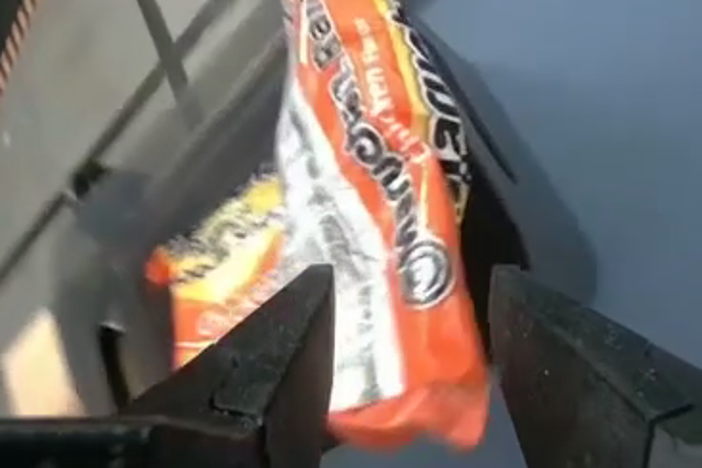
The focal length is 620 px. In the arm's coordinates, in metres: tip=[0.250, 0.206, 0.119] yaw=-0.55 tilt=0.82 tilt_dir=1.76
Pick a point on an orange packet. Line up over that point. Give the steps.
Orange packet: at (372, 247)
Spot straight below the gripper: (465, 295)
Error right in the image ≈ -0.023 m
Error up in the image ≈ 0.012 m
Image right, in the arm's axes = (cos(yaw), sin(yaw)) = (cos(-0.55), sin(-0.55)) = (0.853, -0.523)
Image up, in the arm's axes = (-sin(yaw), cos(yaw)) = (0.523, 0.853)
Move = error right × image right + error up × image up = -0.023 × (0.853, -0.523) + 0.012 × (0.523, 0.853) = (-0.013, 0.022) m
Goal = tip + move = (0.250, 0.206) + (-0.013, 0.022) = (0.237, 0.228) m
Length of the move = √((-0.013)² + 0.022²) = 0.026 m
Lined up before moving (within 0.02 m)? 0.026 ≥ 0.02, so no
